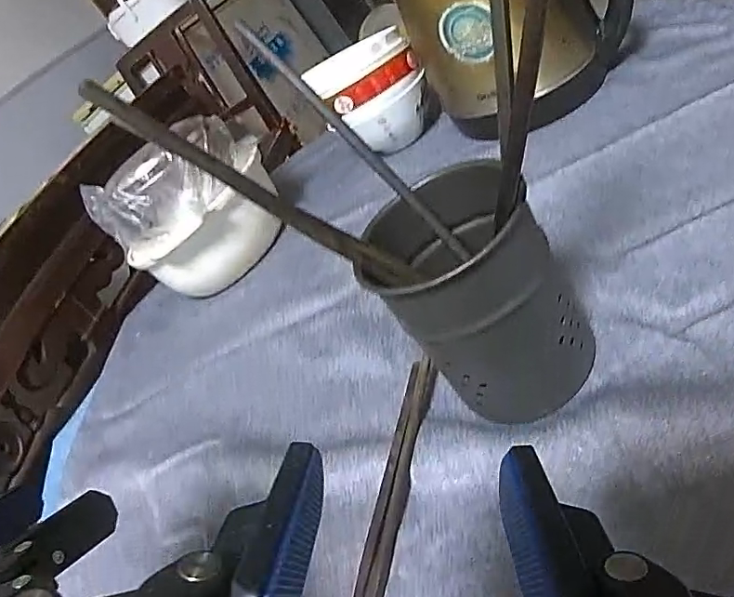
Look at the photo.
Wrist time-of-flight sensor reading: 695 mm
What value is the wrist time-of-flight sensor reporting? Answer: The wrist time-of-flight sensor is reporting 695 mm.
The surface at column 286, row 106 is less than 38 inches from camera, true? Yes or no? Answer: no
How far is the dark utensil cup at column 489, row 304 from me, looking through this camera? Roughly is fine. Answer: 8 inches
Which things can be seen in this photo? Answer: Chopsticks, a grey holder, white bowls, a plastic bag, a gold-coloured kettle, a cloth, gripper jaws
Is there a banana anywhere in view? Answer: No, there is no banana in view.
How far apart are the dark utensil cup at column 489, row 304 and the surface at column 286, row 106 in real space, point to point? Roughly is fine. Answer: 79 inches
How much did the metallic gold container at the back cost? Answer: Can't tell from the photo
